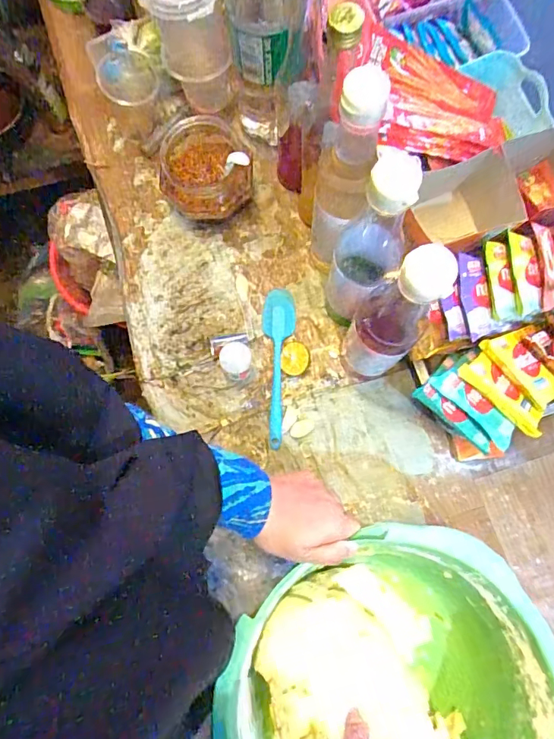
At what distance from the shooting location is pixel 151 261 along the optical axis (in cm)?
60.4

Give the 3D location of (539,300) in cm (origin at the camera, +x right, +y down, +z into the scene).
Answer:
(28.4, -7.5, 51.1)

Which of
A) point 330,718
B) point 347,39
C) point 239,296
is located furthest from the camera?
point 239,296

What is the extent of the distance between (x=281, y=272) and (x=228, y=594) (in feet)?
1.249

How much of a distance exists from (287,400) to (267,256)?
0.611 ft

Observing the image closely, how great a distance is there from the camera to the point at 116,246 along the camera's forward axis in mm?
618

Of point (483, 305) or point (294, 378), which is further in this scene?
point (294, 378)

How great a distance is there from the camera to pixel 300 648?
0.435m

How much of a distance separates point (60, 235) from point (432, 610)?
0.908 meters

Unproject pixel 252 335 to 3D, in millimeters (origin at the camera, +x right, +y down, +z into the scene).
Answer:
(-30, -41, 577)

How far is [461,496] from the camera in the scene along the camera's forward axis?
1.753ft

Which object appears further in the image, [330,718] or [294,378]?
[294,378]

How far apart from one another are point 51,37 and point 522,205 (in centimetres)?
77.1

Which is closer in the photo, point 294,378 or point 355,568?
point 355,568

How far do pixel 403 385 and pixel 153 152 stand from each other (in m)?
0.438

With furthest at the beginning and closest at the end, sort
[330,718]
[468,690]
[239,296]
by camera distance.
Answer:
[239,296] > [468,690] > [330,718]

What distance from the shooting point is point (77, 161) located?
0.981 metres

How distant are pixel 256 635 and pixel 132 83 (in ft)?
2.148

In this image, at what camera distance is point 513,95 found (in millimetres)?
581

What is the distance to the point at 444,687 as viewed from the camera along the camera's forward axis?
483mm

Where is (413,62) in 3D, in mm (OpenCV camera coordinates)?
(155, -347, 535)

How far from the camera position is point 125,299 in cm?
60.2

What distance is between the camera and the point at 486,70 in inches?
22.09
